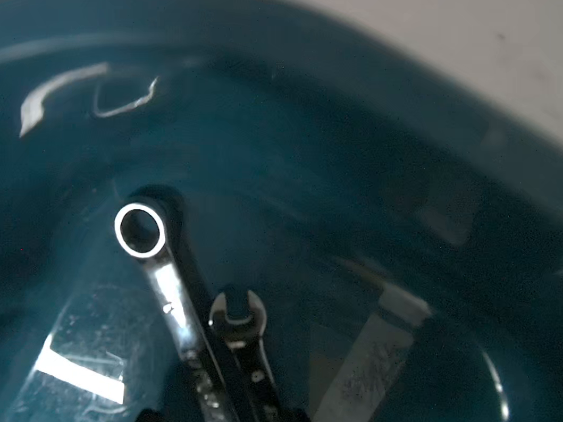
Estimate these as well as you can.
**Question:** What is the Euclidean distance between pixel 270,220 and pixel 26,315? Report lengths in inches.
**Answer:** 2.8 inches

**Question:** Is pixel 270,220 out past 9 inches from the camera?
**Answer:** no

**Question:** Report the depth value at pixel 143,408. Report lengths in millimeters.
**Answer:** 94 millimeters

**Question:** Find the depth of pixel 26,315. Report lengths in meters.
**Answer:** 0.085 meters

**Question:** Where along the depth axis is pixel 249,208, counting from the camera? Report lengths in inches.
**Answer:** 3.7 inches

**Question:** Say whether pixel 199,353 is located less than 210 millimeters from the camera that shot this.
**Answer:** yes

